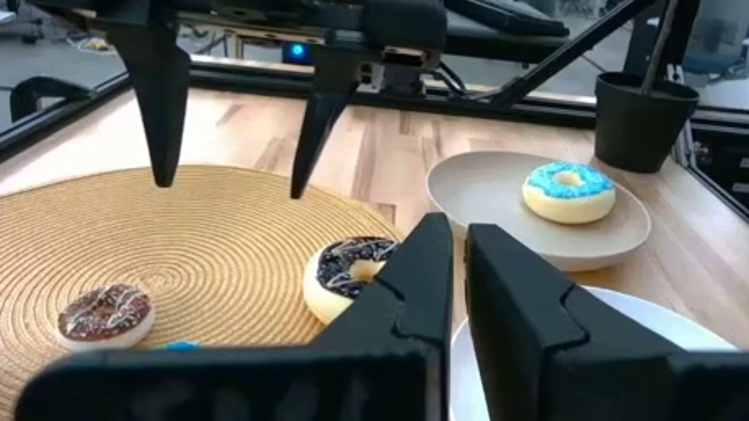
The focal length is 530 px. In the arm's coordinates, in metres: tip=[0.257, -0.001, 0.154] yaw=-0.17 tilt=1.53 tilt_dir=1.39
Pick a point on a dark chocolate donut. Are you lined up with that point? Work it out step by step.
Dark chocolate donut: pixel (351, 268)
Where the gripper would land if it went straight down: below the image
Offset right in the image ≈ -0.034 m
Offset up in the image ≈ 0.194 m
Image right, in the arm's axes = (cos(yaw), sin(yaw)) = (cos(-0.17), sin(-0.17)) = (0.986, -0.169)
Image up, in the arm's axes = (-sin(yaw), cos(yaw)) = (0.169, 0.986)
Move = offset right × image right + offset up × image up = -0.034 × (0.986, -0.169) + 0.194 × (0.169, 0.986) = (-0.001, 0.197) m
Goal = tip + move = (0.257, -0.001) + (-0.001, 0.197) = (0.256, 0.196) m
Distance to move = √((-0.001)² + 0.197²) = 0.197 m
Lined up (within 0.02 m)? 0.197 ≥ 0.02, so no
